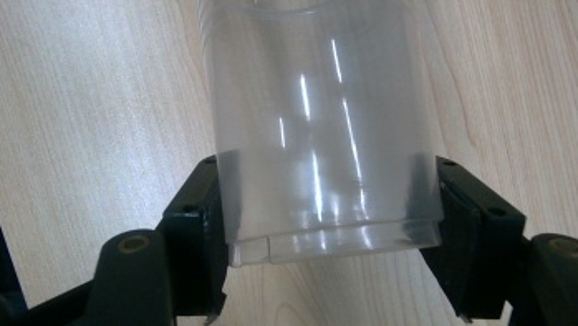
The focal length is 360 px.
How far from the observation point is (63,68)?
0.178 meters

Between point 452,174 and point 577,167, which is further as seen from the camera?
point 577,167

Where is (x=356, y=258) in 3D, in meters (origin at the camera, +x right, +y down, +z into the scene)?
(0.038, 0.054, 0.202)

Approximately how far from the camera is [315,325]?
202 mm

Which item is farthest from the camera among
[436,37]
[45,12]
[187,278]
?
[436,37]

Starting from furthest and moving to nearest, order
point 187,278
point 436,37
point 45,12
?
point 436,37 → point 45,12 → point 187,278

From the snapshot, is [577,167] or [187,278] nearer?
[187,278]

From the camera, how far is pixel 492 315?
76mm

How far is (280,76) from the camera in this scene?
74mm

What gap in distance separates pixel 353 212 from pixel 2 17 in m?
0.200

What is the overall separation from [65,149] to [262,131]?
5.97 inches

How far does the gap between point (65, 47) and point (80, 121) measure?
3.7 centimetres

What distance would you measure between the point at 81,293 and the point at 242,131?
1.66 inches

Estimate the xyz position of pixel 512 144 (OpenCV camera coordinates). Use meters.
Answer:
(0.131, -0.011, 0.209)

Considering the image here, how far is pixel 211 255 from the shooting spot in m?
0.073

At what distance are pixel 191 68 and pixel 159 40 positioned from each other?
21 mm

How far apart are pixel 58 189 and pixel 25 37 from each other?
77 millimetres

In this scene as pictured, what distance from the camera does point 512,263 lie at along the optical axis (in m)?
0.071

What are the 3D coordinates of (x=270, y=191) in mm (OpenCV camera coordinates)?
(-4, 6, 74)

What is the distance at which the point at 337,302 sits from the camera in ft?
0.664

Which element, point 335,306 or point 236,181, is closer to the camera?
point 236,181

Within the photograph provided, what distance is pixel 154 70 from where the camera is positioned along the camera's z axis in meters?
0.184

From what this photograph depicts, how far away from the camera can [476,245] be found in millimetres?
70
